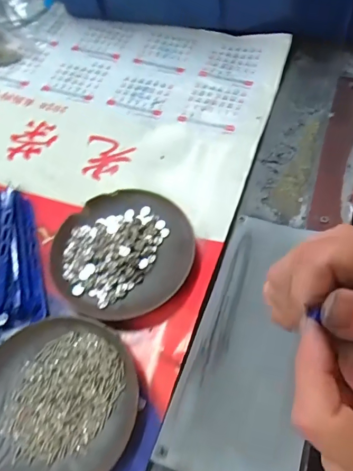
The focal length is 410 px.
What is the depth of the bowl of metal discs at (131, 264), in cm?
34.5
